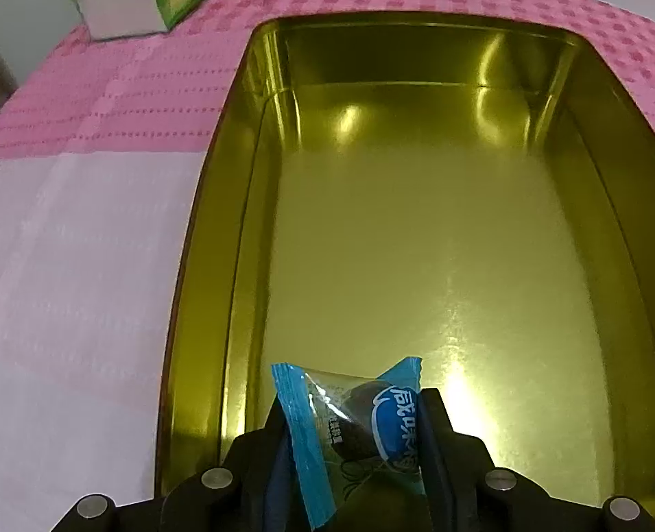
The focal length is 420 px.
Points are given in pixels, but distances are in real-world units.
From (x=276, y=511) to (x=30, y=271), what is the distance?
19.0cm

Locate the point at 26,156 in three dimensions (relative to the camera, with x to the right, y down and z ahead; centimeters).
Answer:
(-21.5, -8.0, 23.6)

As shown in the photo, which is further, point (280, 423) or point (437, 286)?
point (437, 286)

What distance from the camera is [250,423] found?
0.138 m

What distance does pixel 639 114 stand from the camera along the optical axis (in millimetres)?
138

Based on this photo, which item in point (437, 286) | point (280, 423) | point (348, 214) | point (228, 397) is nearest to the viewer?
point (280, 423)

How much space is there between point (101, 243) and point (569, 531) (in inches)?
8.43

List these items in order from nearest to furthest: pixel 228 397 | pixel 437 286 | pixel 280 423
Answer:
1. pixel 280 423
2. pixel 228 397
3. pixel 437 286

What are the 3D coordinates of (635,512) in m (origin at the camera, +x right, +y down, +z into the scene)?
(0.059, 0.047, 0.054)

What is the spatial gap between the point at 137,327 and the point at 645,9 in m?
0.514

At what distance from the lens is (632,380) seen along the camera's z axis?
0.131 meters

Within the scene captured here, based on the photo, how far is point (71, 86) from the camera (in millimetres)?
273

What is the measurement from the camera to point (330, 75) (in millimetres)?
215

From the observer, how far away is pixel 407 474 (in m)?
0.108

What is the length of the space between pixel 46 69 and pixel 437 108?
35.2 centimetres

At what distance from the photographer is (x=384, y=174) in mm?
189

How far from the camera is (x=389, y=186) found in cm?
18.6

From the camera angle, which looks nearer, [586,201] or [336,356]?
[336,356]

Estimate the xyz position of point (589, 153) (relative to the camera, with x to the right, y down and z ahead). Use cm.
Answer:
(13.8, -6.2, 18.7)

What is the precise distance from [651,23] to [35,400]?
0.572 meters

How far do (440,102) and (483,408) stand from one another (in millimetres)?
159

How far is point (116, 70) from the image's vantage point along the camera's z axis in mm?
272

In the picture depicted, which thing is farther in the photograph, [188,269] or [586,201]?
[586,201]
